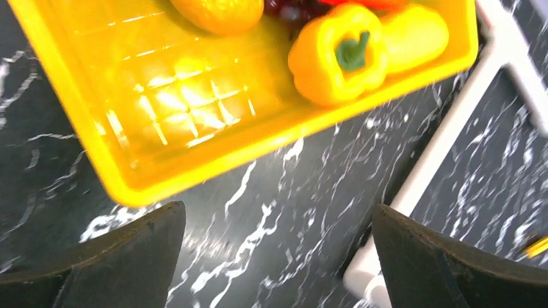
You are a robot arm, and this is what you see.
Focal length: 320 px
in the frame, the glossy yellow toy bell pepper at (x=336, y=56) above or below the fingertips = above
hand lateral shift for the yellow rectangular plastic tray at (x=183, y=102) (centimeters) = left by 8.3
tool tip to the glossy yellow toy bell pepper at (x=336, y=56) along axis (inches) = 5.7
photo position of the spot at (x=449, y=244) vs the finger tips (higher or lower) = lower
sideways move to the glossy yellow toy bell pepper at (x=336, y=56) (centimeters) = right by 4.4
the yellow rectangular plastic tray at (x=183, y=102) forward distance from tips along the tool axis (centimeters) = 13.9
